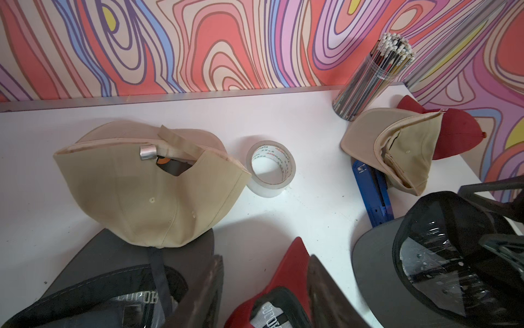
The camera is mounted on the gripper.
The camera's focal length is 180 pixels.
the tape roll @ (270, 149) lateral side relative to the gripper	right
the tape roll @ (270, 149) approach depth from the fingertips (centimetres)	28.4
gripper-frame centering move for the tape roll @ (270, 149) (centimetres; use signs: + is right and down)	[1.5, 6.2]
